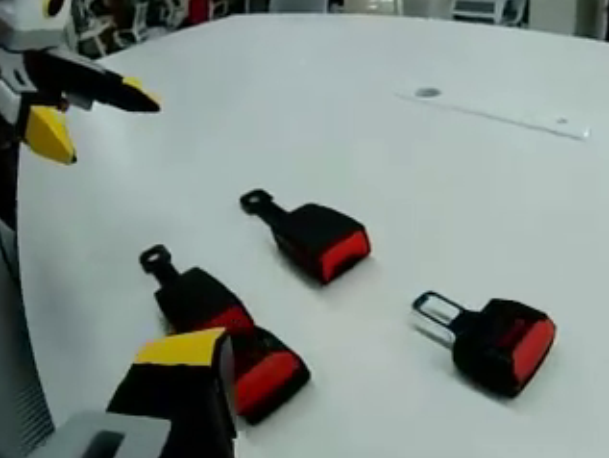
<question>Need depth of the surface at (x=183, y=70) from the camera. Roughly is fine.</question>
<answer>102 cm</answer>
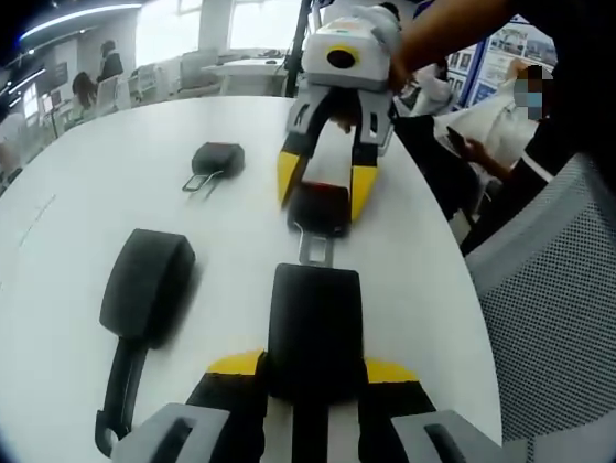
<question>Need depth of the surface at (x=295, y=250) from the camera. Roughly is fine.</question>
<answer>18 cm</answer>
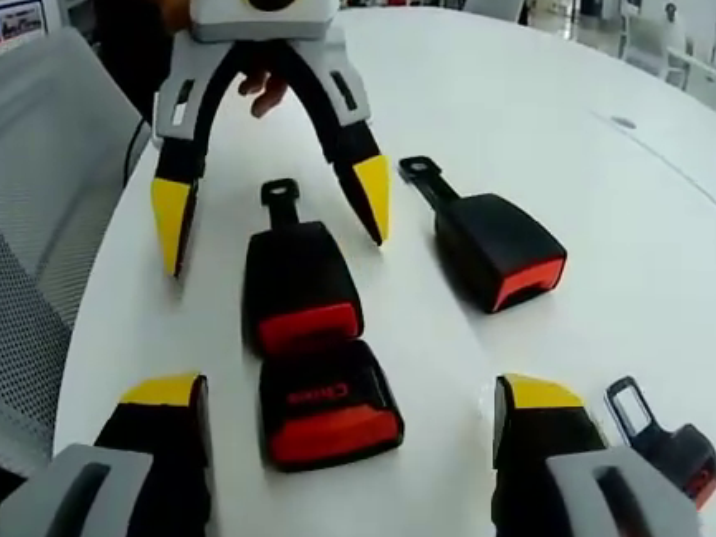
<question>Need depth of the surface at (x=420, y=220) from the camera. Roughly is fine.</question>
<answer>23 cm</answer>
